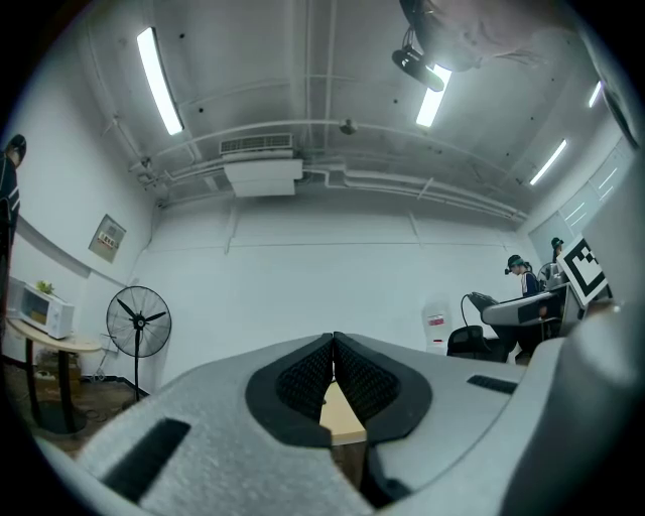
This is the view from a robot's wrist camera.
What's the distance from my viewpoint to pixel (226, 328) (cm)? Depth: 131.7 cm.
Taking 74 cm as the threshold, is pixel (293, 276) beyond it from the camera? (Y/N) Y.
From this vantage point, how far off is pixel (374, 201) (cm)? Roughly 228.8 cm.
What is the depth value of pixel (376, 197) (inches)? 92.0 in from the camera.
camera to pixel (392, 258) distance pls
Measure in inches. Looks like 71.6 in.
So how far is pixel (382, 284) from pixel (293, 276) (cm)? Around 99.6 cm.
